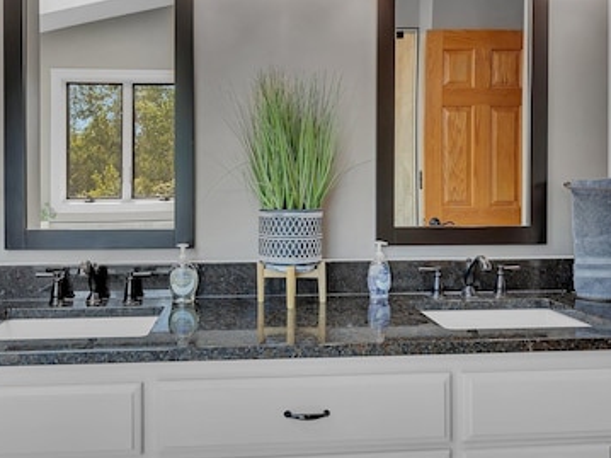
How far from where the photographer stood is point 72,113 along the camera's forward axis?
233 cm

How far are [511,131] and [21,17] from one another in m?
1.59

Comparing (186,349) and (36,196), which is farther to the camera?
(36,196)

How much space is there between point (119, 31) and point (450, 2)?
1236 mm

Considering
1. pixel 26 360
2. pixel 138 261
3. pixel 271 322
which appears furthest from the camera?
pixel 138 261

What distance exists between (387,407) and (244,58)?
1.11 m

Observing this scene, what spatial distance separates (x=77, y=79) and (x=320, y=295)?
4.37 ft

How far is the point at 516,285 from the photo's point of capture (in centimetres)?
201

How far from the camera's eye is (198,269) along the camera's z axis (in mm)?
1869

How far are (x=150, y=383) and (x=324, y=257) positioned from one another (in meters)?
0.78

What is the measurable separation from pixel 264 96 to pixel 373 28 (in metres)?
0.42

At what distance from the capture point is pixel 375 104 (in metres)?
1.92

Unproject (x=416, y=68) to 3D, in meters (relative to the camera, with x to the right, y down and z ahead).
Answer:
(0.35, -0.51, 1.93)

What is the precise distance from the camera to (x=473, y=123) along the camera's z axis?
197 cm

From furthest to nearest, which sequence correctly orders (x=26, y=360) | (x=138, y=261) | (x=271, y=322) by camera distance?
(x=138, y=261) > (x=271, y=322) > (x=26, y=360)

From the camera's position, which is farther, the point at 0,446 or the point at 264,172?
the point at 264,172

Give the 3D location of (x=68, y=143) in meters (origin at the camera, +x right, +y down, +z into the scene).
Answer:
(-0.92, -0.33, 2.30)

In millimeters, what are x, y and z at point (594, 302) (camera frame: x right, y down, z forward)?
(854, 211, 1865)

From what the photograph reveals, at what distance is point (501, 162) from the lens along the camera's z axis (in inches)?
78.7

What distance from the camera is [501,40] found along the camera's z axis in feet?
6.46

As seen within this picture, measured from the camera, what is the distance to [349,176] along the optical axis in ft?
6.37

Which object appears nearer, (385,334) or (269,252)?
(385,334)

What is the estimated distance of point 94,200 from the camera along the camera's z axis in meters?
2.23
